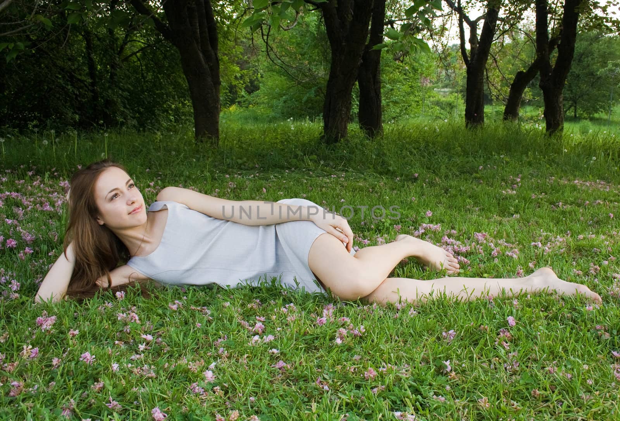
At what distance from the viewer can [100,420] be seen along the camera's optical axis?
1734 millimetres

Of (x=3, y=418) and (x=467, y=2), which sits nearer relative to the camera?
(x=3, y=418)

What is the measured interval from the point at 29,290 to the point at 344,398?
2.17 meters

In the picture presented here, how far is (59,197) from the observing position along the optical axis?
15.6ft

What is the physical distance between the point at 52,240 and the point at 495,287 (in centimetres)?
327

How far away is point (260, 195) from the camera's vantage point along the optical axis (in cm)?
512

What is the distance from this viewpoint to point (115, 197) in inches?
103

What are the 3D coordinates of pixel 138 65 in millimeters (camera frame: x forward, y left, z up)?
(12898, 4918, 4153)

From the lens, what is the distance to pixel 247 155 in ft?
23.8

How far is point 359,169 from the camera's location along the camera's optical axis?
663 cm

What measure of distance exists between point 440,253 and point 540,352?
1.16 m

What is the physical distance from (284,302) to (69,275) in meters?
1.28

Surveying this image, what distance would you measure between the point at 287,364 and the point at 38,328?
1.28 metres

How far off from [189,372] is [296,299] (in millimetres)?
848

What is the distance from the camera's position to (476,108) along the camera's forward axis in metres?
10.5

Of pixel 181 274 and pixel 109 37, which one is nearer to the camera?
pixel 181 274

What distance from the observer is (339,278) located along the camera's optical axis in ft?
8.37

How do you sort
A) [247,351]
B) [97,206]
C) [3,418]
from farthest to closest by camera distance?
[97,206], [247,351], [3,418]

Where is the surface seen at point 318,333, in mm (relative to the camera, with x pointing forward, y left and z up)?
(2289, -42, -625)

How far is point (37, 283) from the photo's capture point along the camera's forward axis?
114 inches

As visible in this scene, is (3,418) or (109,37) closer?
(3,418)

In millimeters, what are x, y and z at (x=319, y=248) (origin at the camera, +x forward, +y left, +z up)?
(2652, -56, -225)

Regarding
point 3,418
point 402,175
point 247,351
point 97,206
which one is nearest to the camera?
point 3,418
